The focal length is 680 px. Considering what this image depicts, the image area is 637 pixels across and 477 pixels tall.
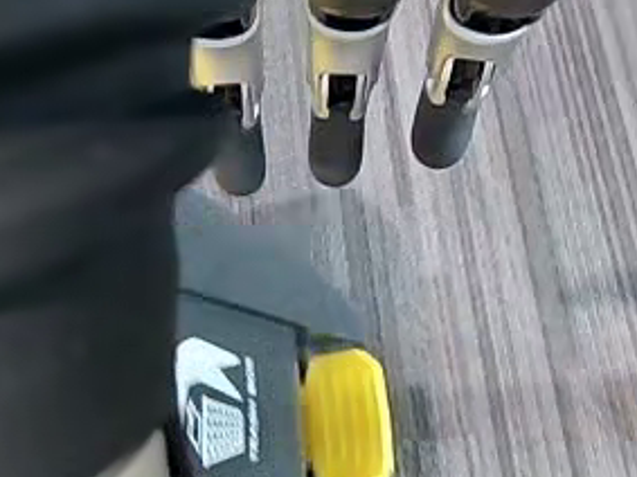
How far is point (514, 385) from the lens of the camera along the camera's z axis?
0.576m

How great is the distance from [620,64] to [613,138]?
0.239ft

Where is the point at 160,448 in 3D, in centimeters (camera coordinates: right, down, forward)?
(-1.5, 2.0, 6.6)

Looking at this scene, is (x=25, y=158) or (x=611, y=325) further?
(x=611, y=325)

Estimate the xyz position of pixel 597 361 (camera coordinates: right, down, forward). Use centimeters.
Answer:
(22.3, 9.8, 55.7)

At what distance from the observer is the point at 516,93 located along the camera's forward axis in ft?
2.095

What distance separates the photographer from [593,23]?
633mm

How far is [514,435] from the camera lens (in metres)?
0.567

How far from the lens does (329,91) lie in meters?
0.146

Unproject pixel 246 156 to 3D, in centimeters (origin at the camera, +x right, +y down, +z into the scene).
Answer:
(-1.6, -1.9, 15.1)

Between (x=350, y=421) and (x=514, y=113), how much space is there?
0.318 m

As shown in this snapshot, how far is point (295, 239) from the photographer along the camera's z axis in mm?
693

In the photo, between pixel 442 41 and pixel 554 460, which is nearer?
pixel 442 41

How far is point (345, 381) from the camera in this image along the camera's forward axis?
0.581m

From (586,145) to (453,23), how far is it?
0.530 m

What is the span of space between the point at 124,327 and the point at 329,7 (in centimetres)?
7.4

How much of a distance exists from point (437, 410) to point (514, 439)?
0.066m

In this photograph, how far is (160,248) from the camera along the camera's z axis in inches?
2.35

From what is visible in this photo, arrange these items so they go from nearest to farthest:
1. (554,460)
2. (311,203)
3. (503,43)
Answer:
1. (503,43)
2. (554,460)
3. (311,203)

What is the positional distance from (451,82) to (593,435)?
0.487 m

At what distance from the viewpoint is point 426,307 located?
0.620m

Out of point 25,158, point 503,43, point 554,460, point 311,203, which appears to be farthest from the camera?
point 311,203
